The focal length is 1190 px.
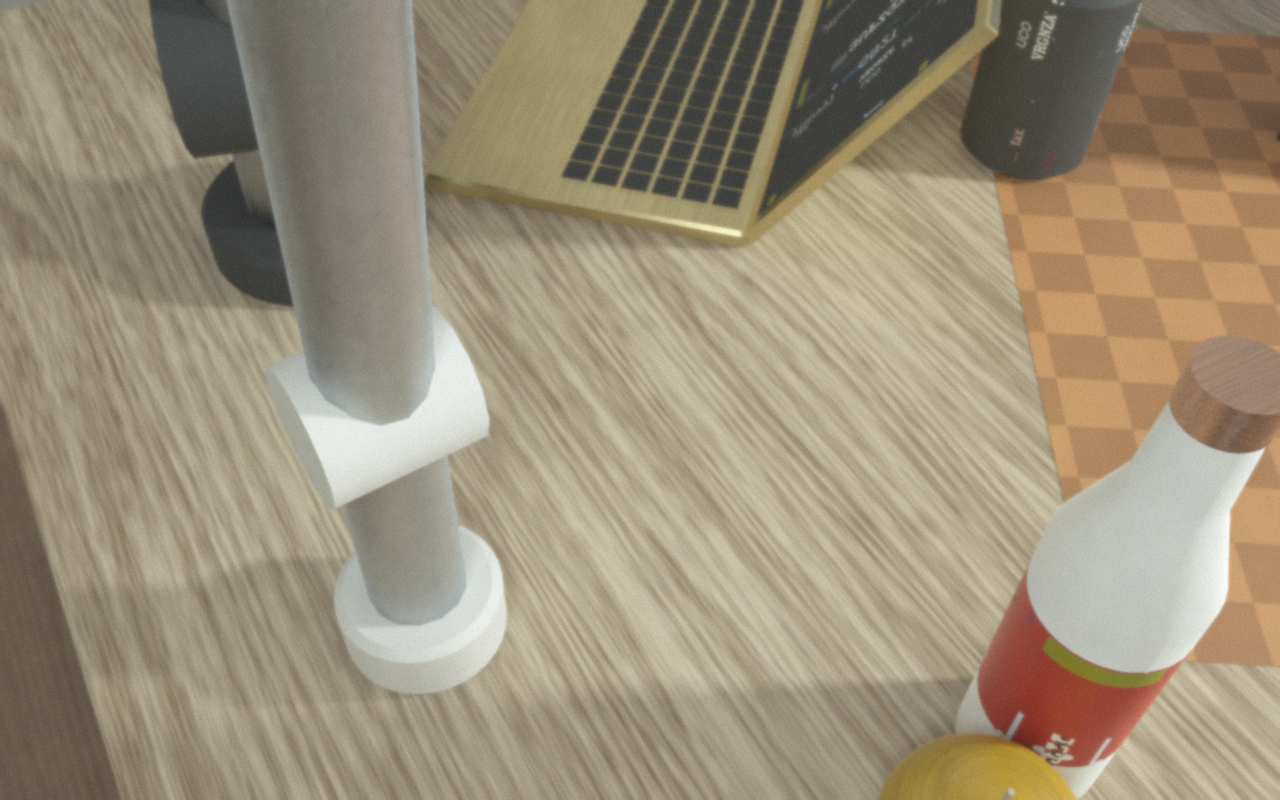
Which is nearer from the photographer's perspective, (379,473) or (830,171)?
(379,473)

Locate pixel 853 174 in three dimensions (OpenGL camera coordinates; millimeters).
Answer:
(136, 144, -758)

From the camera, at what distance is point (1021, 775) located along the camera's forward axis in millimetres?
421

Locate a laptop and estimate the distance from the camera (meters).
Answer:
[697,105], 0.781 meters

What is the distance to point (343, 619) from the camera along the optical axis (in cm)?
49.9

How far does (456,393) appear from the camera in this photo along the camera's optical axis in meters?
0.41

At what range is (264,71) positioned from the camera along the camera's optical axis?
27.5 cm

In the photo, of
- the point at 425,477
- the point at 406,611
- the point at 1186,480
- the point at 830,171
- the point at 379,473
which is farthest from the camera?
the point at 830,171

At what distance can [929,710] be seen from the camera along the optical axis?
51.3 centimetres

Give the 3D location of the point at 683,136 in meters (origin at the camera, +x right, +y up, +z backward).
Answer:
(0.028, 0.169, -0.759)

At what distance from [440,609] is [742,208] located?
333 mm

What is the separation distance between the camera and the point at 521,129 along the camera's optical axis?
76.2 centimetres

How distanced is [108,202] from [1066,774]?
0.62 meters

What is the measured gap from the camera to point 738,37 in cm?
83.8

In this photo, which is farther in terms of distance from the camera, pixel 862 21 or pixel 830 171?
pixel 862 21

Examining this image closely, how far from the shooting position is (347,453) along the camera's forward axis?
0.39 meters

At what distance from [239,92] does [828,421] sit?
1.103 ft

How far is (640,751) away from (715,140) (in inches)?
16.10
